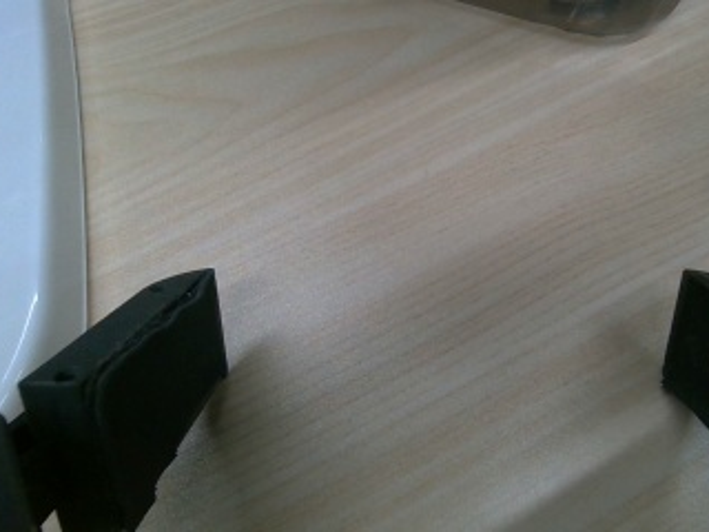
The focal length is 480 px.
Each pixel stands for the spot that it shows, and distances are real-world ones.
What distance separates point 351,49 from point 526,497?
5.00 inches

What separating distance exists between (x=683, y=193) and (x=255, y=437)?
0.375ft

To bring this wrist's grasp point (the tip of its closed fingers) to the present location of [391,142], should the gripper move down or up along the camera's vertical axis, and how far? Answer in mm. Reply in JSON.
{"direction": "up", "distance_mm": 40}

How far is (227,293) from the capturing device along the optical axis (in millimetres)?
114

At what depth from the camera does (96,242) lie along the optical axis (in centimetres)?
12.4

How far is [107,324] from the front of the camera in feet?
0.240

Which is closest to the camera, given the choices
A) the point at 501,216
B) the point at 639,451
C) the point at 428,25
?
the point at 639,451

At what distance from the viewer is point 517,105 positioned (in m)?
0.129

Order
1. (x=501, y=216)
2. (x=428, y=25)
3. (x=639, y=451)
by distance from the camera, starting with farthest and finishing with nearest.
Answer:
(x=428, y=25) → (x=501, y=216) → (x=639, y=451)

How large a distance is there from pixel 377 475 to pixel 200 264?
0.206 ft

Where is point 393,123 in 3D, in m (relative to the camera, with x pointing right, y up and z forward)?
(0.011, 0.039, 0.131)

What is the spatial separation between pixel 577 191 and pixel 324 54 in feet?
0.275

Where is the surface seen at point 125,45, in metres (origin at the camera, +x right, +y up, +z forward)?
(-0.070, 0.068, 0.155)

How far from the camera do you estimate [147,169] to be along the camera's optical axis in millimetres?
132

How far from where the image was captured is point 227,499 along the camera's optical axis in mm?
94

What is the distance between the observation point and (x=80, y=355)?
0.216 ft

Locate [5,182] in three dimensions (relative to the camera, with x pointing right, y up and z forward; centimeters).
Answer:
(-8.1, 1.9, 11.9)

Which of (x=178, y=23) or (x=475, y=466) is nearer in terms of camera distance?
(x=475, y=466)

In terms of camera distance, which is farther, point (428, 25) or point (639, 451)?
point (428, 25)

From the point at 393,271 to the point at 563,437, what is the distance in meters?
0.050

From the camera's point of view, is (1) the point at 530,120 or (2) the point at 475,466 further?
(1) the point at 530,120

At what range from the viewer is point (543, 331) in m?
0.101

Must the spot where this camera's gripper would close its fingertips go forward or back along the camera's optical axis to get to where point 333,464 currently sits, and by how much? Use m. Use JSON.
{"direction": "back", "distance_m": 0.018}

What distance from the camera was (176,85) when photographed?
145mm

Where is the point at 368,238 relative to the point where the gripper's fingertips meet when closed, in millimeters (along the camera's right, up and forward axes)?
(-17, 14, 4)

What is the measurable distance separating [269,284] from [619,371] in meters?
0.079

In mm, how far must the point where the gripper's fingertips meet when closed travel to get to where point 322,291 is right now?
28
